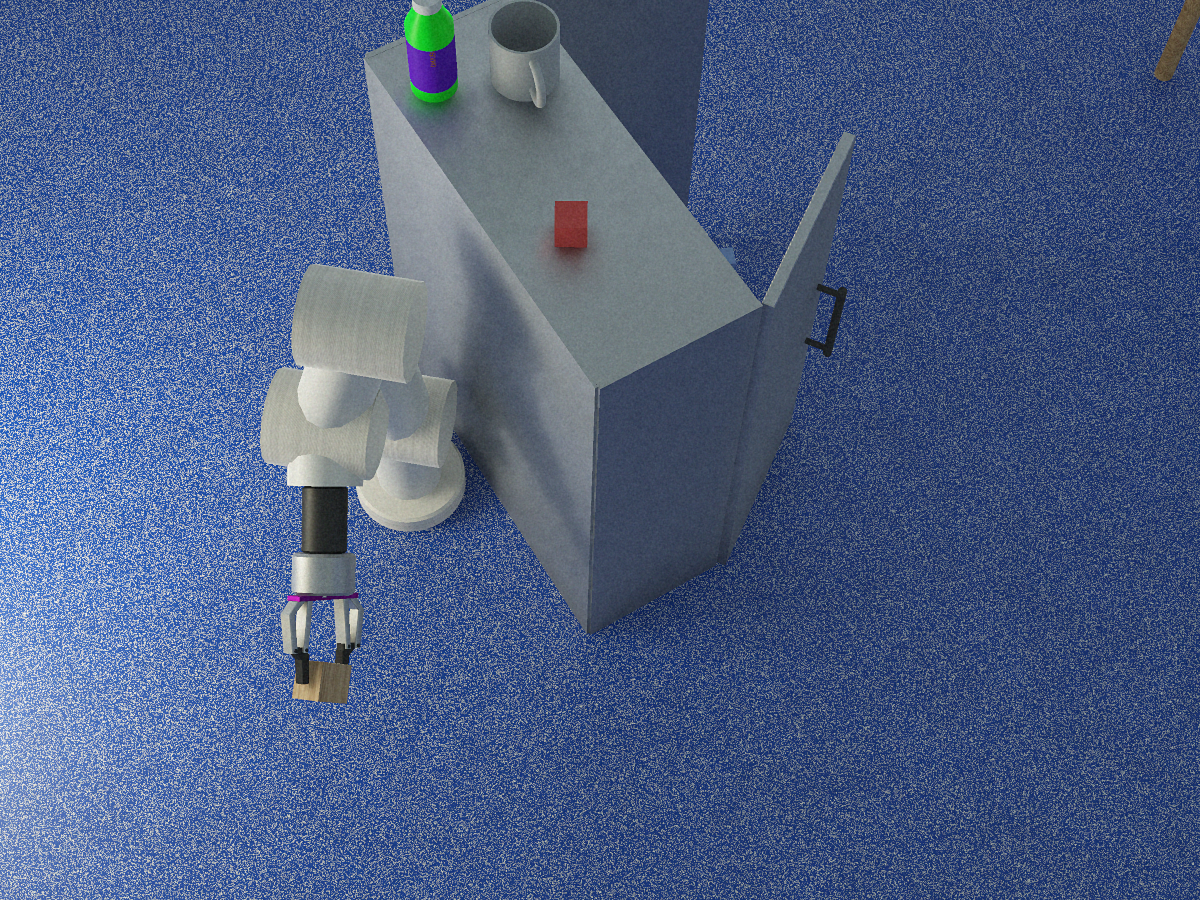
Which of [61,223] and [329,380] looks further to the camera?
[61,223]

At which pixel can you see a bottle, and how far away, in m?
(431, 51), 1.832 m

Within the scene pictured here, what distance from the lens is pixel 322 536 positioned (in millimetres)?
1983

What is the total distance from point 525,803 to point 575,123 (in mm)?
824

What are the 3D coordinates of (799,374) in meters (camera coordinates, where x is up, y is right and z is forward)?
(0.097, 0.256, 2.293)

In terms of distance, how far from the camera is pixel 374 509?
7.594 ft

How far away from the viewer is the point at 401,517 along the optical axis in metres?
2.31

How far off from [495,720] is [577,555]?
253 mm

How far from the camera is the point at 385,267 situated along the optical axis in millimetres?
2537

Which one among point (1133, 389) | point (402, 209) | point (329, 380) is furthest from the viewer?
point (1133, 389)

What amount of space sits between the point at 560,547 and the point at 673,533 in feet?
0.46

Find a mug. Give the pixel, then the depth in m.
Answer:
(524, 36), 1.921 m

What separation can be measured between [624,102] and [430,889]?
98.9 centimetres

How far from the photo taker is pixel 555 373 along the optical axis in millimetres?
1836

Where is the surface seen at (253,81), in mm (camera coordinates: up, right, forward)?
(556, -523, 2695)

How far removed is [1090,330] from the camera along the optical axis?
250.9 centimetres

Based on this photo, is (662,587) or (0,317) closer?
(662,587)

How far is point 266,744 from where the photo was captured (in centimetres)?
219.4

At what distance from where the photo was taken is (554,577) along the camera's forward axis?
7.499 feet
